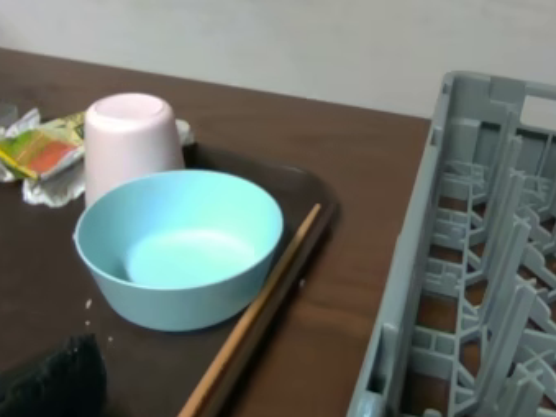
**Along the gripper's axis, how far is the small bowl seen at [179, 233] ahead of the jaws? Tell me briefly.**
About 0.250 m.

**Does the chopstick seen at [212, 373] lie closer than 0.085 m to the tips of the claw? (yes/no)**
No.

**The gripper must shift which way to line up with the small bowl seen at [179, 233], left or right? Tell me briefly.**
Hmm, left.

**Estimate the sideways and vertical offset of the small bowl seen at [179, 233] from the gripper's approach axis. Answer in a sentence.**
It's 0.124 m to the left and 0.116 m down.

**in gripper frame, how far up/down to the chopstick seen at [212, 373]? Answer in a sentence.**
For the arm to point straight at the chopstick seen at [212, 373], its up/down shift in the tool frame is 0.133 m down.

